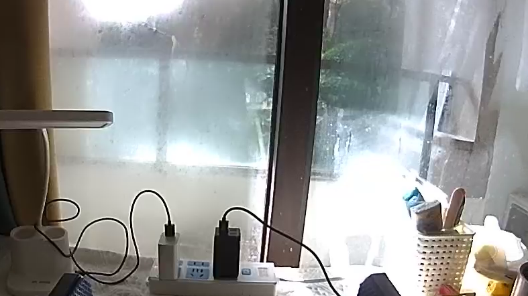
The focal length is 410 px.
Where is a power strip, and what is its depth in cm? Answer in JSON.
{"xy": [257, 281], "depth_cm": 58.4}
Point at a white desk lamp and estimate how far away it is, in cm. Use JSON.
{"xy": [37, 266], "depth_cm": 55.5}
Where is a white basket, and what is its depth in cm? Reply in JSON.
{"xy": [440, 257], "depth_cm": 53.6}
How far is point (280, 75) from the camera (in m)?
0.702
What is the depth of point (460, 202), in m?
0.580
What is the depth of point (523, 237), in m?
0.819
